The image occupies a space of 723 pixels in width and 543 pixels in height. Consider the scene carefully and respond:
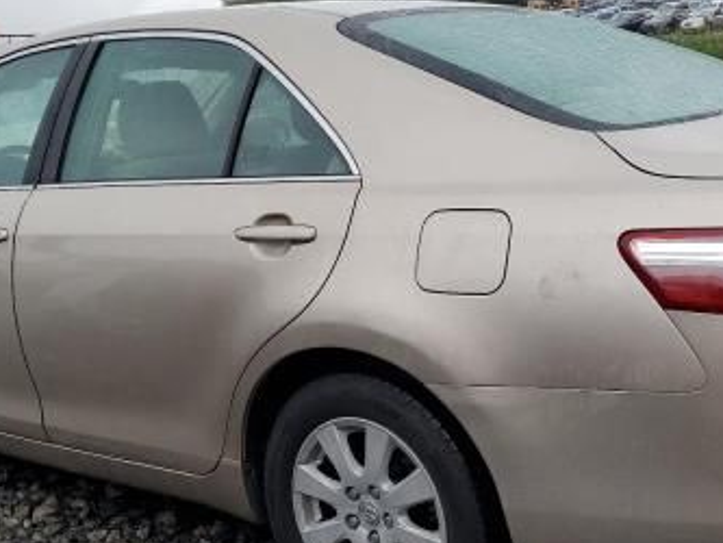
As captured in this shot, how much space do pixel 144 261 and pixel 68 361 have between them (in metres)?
0.45

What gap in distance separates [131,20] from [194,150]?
0.61 metres

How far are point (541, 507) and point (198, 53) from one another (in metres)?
1.60

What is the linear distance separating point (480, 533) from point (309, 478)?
48 cm

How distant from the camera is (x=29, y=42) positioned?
13.2ft

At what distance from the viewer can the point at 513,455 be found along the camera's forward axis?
2.63 m

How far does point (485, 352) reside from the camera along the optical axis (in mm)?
2618

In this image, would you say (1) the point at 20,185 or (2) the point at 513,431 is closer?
(2) the point at 513,431

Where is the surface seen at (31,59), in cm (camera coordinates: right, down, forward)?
(-102, -65, 397)

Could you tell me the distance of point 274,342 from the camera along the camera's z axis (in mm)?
2976

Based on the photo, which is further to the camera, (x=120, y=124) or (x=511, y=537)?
(x=120, y=124)

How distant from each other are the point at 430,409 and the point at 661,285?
603 mm

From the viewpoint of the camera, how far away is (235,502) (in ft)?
10.7

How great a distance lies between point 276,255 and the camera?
9.90 ft

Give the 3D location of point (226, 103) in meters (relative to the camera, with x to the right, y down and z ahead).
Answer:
(-0.35, -0.44, 3.34)

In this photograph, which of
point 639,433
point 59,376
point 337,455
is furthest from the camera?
point 59,376

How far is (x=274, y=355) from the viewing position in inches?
118

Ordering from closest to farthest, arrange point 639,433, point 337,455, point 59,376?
point 639,433 < point 337,455 < point 59,376

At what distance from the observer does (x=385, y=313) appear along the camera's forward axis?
2.75 meters

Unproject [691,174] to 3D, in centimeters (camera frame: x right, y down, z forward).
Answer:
(66, -19, 253)

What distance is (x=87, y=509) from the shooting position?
13.6 ft

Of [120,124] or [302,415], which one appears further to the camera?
[120,124]

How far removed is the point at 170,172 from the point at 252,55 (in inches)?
15.1
